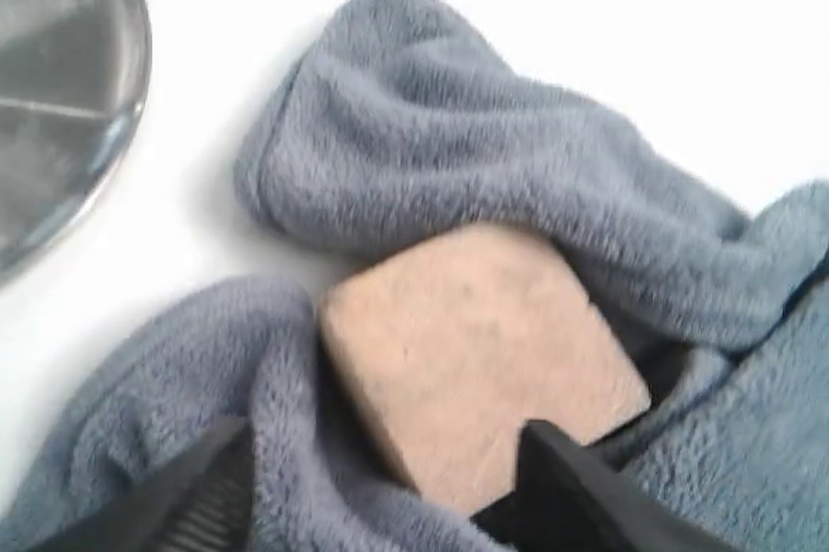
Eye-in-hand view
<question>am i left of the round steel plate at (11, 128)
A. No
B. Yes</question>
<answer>A.</answer>
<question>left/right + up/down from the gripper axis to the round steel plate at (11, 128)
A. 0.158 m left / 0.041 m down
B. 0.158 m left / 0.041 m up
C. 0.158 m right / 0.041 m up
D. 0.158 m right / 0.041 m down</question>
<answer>B.</answer>
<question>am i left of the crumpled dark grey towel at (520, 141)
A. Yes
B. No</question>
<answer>A.</answer>
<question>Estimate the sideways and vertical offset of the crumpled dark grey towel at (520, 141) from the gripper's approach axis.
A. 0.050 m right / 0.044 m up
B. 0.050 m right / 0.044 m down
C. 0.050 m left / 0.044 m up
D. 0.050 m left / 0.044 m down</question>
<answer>A.</answer>
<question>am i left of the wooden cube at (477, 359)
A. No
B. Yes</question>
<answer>B.</answer>
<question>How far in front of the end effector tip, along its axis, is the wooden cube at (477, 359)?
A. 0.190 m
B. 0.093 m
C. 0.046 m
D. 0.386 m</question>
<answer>B.</answer>
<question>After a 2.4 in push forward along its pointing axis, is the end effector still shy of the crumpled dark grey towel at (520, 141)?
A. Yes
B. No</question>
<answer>A.</answer>
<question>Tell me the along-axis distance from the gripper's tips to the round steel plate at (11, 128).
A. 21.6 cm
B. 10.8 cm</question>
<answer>A.</answer>
